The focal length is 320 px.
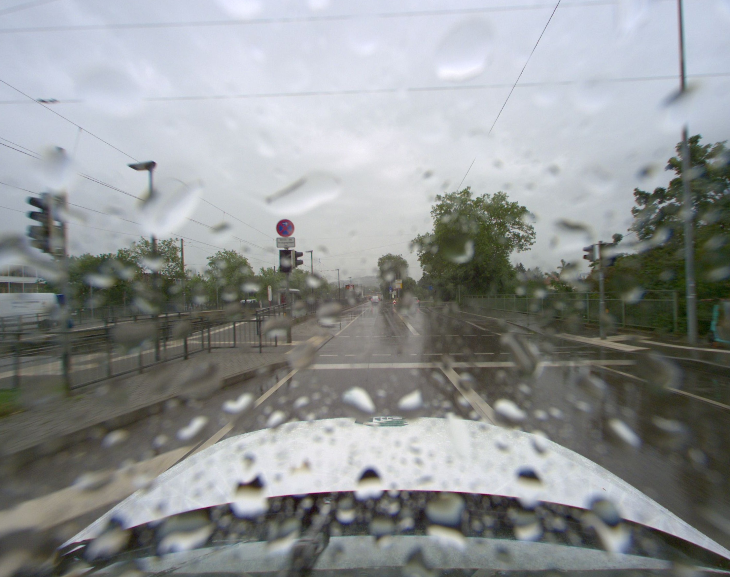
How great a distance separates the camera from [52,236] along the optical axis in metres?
6.74

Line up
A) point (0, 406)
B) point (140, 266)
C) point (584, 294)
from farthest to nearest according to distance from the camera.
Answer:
point (140, 266)
point (584, 294)
point (0, 406)

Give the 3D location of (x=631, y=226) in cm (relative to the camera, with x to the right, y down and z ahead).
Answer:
(1547, -351, 1804)

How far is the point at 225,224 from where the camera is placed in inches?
399

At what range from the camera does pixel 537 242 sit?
35.4m

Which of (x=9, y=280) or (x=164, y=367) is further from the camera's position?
(x=9, y=280)

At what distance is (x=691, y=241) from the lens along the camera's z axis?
9.35 meters

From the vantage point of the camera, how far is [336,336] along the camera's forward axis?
12.6 metres

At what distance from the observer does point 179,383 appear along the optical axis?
17.7 ft

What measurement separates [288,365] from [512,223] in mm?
35282

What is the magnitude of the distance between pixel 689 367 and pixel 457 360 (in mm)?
4628

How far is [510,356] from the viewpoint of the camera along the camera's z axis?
25.4 feet

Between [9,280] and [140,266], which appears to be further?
[9,280]

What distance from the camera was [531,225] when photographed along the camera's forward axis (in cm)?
3461

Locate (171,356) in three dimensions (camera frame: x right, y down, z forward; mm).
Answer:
(-4232, 1490, 7182)

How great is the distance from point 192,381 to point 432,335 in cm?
4325

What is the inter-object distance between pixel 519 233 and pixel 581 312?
2270 centimetres

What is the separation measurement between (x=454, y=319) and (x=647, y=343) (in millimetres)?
11762

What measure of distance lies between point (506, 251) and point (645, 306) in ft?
78.9

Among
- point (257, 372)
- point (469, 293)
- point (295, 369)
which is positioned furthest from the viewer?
point (469, 293)

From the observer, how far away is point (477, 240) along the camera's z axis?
33609mm

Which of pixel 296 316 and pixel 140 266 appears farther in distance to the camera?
pixel 140 266

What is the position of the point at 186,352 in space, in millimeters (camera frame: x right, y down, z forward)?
(-4179, 1507, 7672)
